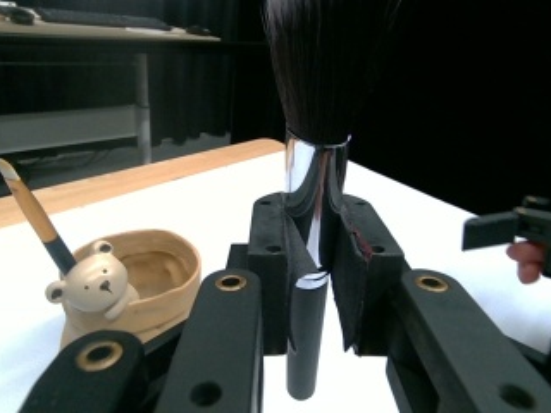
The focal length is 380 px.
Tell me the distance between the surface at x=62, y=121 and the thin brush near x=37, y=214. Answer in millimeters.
1651 millimeters
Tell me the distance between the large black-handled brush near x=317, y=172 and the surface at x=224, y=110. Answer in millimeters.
2401 millimeters
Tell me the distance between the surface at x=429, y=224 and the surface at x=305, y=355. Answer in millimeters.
405 millimeters
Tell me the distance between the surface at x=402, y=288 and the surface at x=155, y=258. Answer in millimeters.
209 millimeters
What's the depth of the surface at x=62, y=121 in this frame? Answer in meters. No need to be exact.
1.56 meters
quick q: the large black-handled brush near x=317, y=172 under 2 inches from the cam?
Nope
